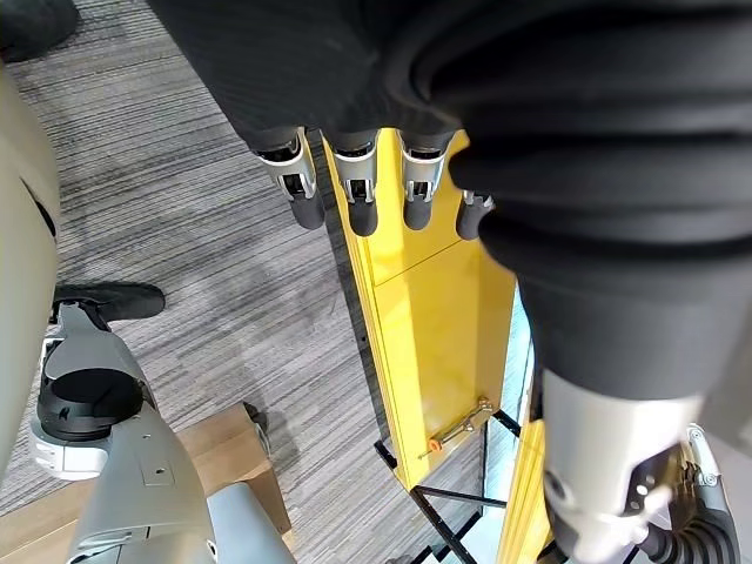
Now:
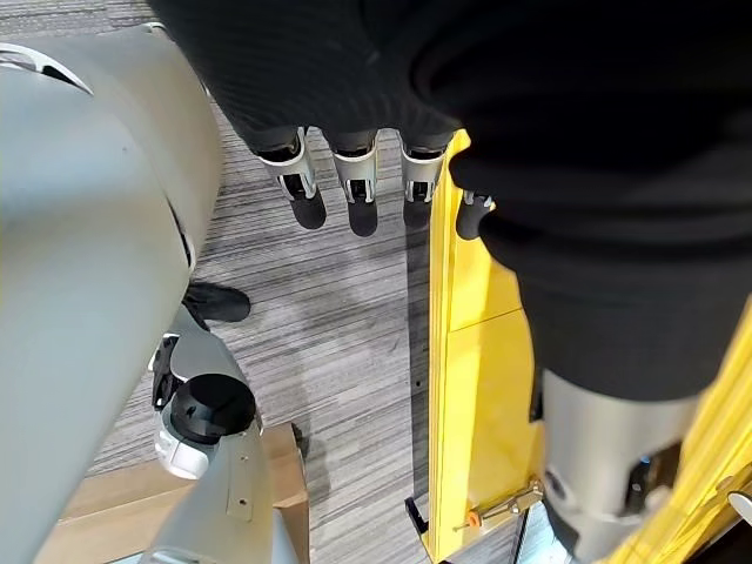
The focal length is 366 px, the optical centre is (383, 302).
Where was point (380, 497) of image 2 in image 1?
[349, 447]
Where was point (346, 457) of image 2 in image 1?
[307, 420]
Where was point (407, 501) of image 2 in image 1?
[375, 444]
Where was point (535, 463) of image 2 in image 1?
[480, 384]
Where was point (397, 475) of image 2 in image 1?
[362, 424]
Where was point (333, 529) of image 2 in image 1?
[310, 486]
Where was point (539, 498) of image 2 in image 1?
[490, 414]
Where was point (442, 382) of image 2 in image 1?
[378, 334]
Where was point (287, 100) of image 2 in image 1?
on the gripper
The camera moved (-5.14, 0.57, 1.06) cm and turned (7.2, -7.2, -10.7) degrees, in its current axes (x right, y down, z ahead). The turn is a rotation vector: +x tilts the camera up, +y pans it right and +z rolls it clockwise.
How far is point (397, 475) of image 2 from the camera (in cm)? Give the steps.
In image 1: (362, 424)
Lens distortion: small
With the camera's turn undone = (362, 424) rotated by (-7.2, 7.2, 10.7) degrees = (380, 475)
Shift in x = 380 - 397 = -17 px
Pixels from centre = 380 - 383 = -3 px
Depth = (focal length · move right - pixels from centre · move ahead) / shift = (366 · (-5.14) - (-3) · 1.06) / (-17) = (-1881.24 - (-3.18)) / (-17) = -1878.06 / (-17) = 110.5 cm
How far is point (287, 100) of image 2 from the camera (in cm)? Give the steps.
In image 1: it moves with the camera, so can't triangulate
Depth ≈ 7.7 cm
